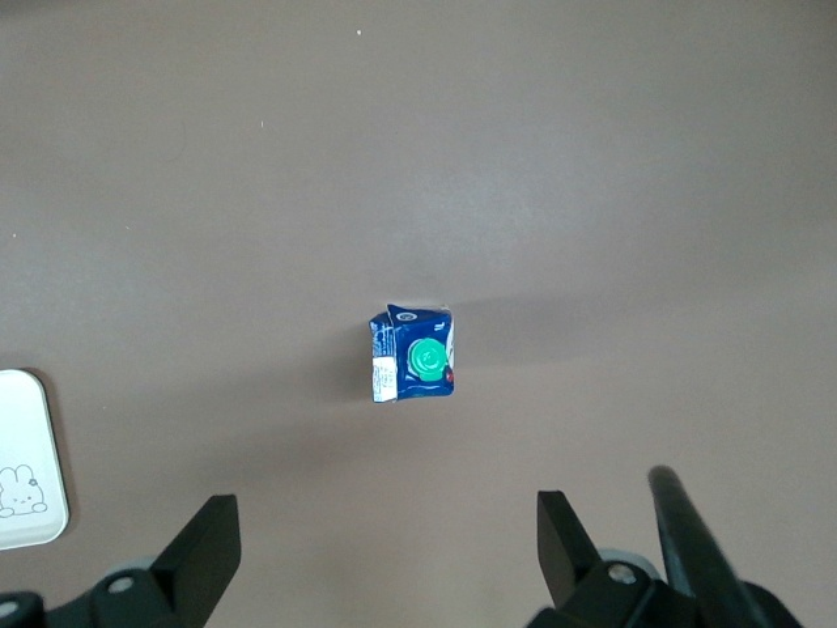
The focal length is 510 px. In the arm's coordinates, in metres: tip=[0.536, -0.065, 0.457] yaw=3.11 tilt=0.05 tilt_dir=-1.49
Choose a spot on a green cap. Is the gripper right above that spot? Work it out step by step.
Green cap: pixel (425, 353)
Going straight down, the gripper lands at: (407, 365)
Gap right in the image ~ 0.015 m
Gap up in the image ~ 0.009 m
Image right, in the arm's axes = (cos(yaw), sin(yaw)) = (cos(3.11), sin(3.11)) = (-1.000, 0.032)
Image up, in the arm's axes = (-sin(yaw), cos(yaw)) = (-0.032, -1.000)
Move = gap right * image right + gap up * image up = 0.015 * (-1.000, 0.032) + 0.009 * (-0.032, -1.000) = (-0.015, -0.009) m
New position = tip + move = (0.536, -0.065) + (-0.015, -0.009) = (0.521, -0.074) m
Length of the move = sqrt((-0.015)**2 + (-0.009)**2) = 0.017 m
Lined up (within 0.02 m)? 0.017 < 0.02, so yes
